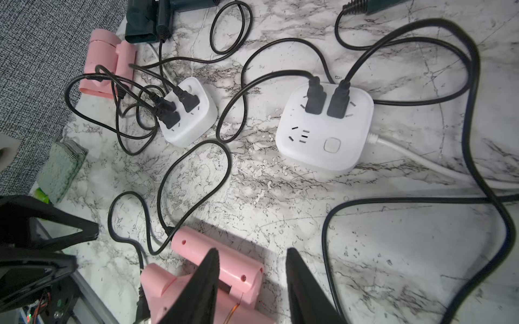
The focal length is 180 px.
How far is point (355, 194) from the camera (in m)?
0.208
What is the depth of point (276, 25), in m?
0.324
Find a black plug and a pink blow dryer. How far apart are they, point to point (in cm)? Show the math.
Black plug: pixel (339, 101), depth ≈ 19.4 cm
Pink blow dryer: pixel (240, 269), depth ≈ 19.9 cm
Difference in the image plane ≈ 20.0 cm
Depth difference = 19.9 − 19.4 = 0.5 cm
Distance = √(difference in the image plane² + depth difference²) = √(20.0² + 0.5²) = 20.0 cm
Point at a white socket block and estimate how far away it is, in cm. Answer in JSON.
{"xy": [197, 120], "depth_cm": 28.8}
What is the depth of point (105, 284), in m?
0.302
